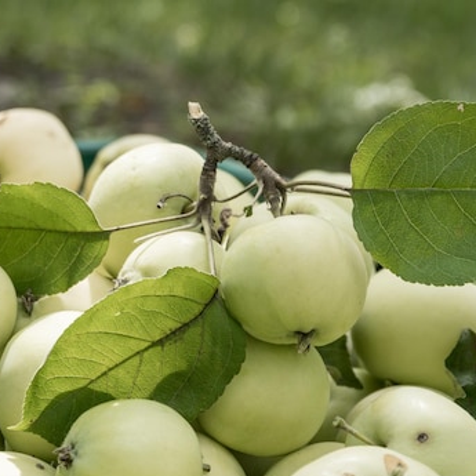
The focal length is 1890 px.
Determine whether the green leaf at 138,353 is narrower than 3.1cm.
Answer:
Nope
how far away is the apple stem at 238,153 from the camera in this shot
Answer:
It's 79.8cm away.
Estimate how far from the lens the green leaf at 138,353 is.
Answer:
About 76.1cm from the camera.
